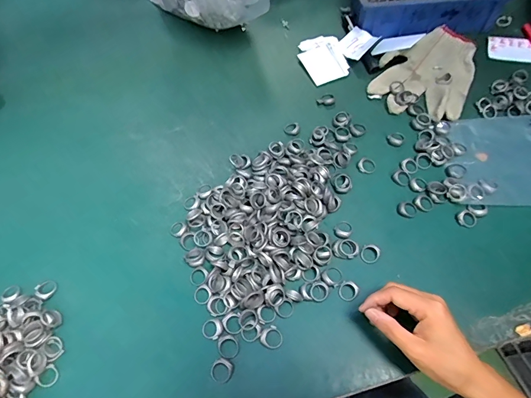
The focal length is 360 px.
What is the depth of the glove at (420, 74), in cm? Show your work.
Edge pixels: (369, 82), (472, 82)
True span ≈ 16.5 cm
Apparent span = 472 - 369 = 103 px
Distance = focal length × true span / apparent span = 360 × 16.5 / 103 = 57.7 cm
